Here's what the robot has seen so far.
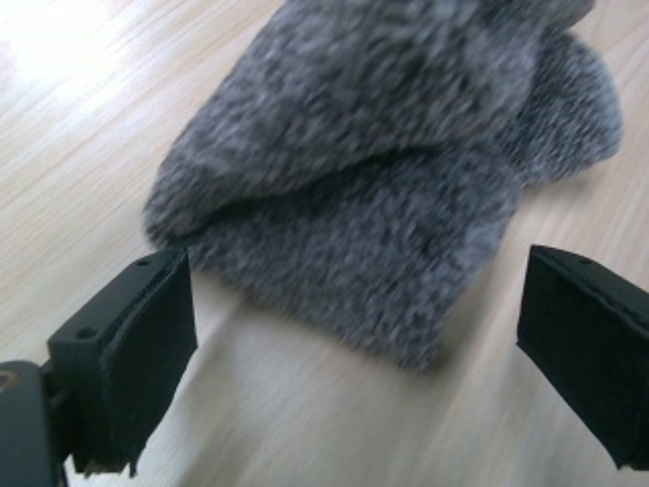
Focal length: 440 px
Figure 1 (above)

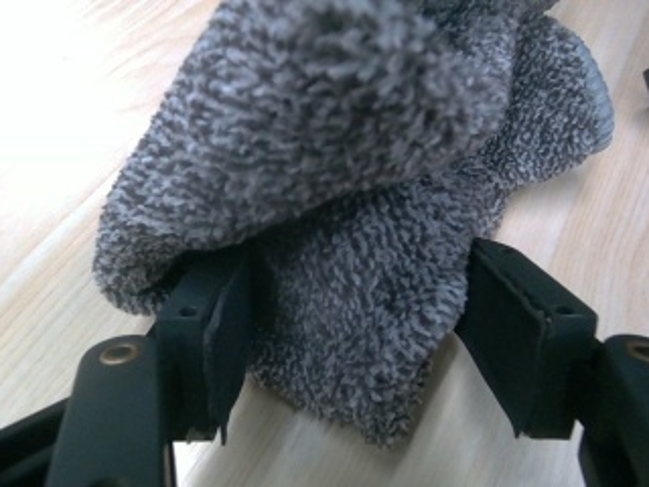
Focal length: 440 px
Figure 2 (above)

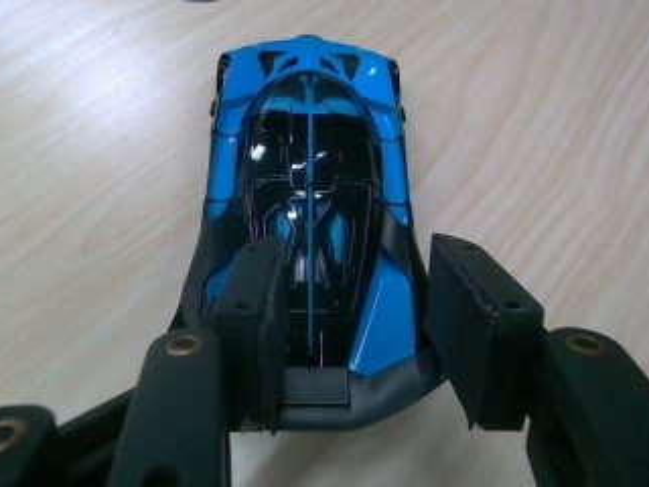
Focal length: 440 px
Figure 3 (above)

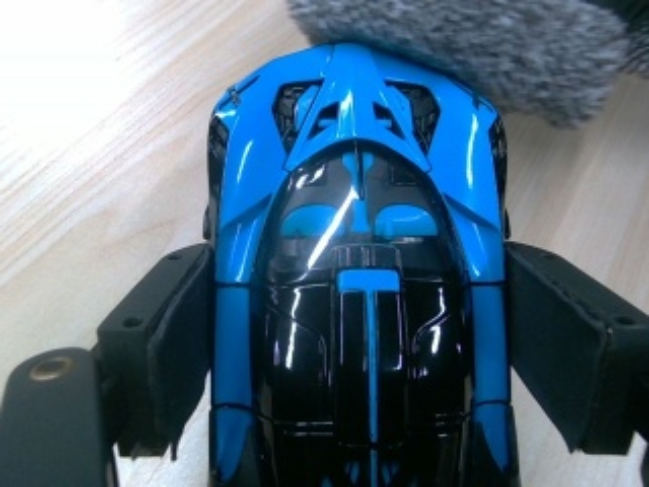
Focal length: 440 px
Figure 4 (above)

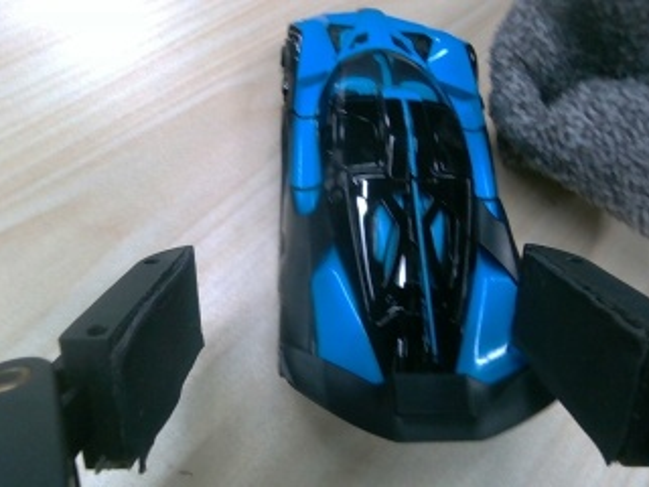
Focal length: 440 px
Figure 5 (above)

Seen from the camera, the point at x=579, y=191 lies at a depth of 13.6 cm.
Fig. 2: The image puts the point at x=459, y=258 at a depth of 8.6 cm.
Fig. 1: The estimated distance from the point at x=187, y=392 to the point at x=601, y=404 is 8.9 cm.
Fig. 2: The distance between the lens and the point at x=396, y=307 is 8.2 cm.
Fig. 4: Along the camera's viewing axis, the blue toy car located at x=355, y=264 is 7.8 cm out.
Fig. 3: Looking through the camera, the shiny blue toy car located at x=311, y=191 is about 11.0 cm away.
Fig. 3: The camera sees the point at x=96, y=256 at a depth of 14.6 cm.
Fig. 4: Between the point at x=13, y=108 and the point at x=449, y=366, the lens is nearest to the point at x=449, y=366.
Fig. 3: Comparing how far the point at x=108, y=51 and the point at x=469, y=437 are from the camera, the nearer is the point at x=469, y=437.
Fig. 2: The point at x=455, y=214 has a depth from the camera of 8.7 cm.
